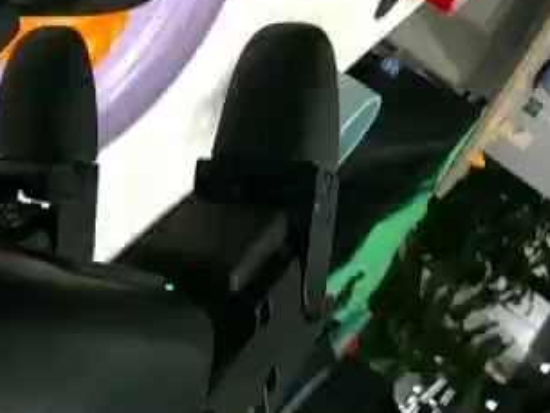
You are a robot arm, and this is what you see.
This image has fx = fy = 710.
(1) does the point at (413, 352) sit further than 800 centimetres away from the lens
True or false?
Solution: False
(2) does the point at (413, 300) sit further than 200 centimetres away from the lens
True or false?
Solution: True
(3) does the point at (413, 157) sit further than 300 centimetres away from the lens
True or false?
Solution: False
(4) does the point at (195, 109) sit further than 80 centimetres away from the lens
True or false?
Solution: False
